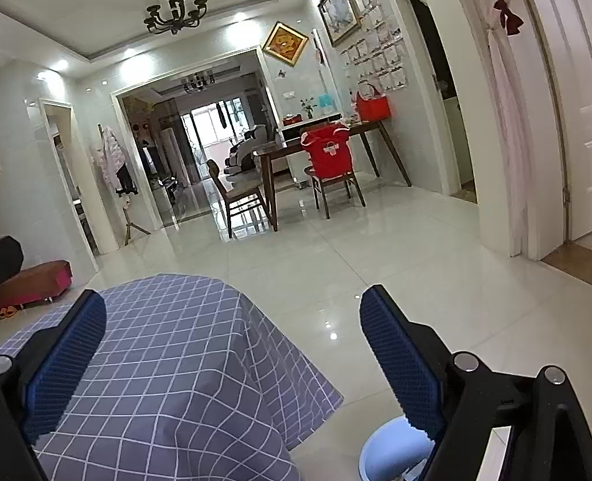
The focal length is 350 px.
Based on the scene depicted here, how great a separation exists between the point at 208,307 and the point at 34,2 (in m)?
3.178

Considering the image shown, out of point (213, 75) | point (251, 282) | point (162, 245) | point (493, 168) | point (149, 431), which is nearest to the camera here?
point (149, 431)

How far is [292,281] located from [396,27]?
2200mm

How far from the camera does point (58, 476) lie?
0.238 metres

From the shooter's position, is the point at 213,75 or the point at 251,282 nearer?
the point at 251,282

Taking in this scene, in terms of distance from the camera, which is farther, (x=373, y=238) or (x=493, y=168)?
(x=373, y=238)

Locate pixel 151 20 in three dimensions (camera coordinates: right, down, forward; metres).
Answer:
(-1.303, -2.062, 2.649)

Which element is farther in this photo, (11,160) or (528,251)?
(11,160)

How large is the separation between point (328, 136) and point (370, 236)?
1.005 meters

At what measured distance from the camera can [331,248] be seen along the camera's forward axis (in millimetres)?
2574

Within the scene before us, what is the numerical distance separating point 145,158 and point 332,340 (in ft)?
13.960

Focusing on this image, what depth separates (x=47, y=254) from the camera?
3.023 m

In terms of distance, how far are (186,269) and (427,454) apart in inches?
102.67

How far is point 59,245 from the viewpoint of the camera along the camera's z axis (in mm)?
3049

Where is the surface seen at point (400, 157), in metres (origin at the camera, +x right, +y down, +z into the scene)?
(1.081, -0.807, 3.422)

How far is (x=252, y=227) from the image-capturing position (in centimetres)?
365.8

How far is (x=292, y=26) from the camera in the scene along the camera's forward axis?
173.30 inches

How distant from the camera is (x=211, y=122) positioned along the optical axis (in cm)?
488.2

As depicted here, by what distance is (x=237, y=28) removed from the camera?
426.9 centimetres

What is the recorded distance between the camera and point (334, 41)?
379.2 cm

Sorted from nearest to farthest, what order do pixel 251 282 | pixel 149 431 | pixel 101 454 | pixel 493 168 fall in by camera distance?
1. pixel 101 454
2. pixel 149 431
3. pixel 493 168
4. pixel 251 282

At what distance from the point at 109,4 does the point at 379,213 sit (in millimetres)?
3328

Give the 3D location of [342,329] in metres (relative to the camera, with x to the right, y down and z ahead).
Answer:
(0.223, 0.413, 1.598)
